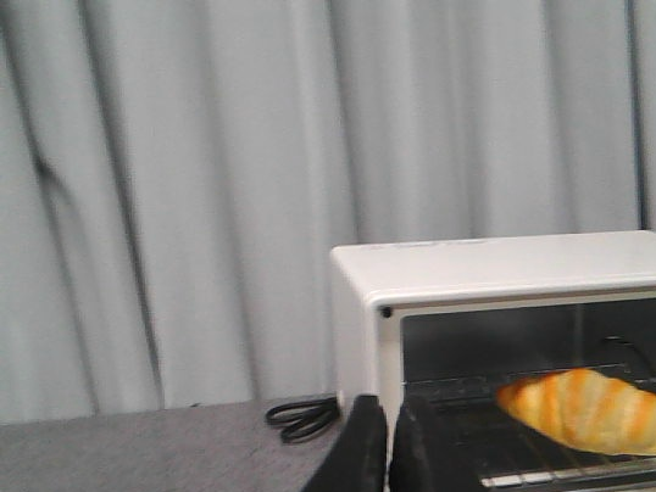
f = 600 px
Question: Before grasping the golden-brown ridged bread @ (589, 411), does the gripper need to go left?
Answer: no

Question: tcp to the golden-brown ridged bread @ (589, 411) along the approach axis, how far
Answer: 28.0cm

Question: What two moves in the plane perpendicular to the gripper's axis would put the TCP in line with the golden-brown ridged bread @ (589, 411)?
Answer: 15.0cm to the right / 18.2cm down

